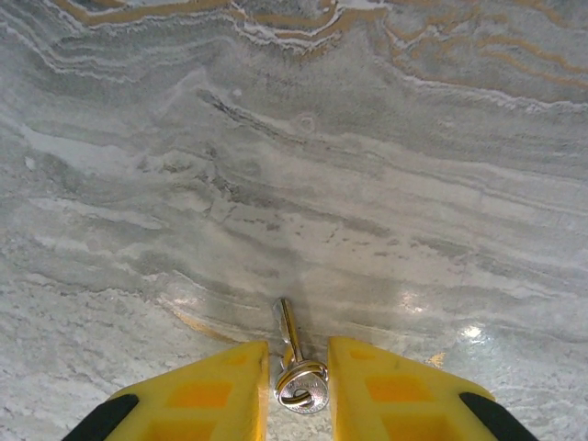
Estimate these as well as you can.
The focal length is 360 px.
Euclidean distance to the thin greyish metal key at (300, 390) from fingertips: 1.1 centimetres.
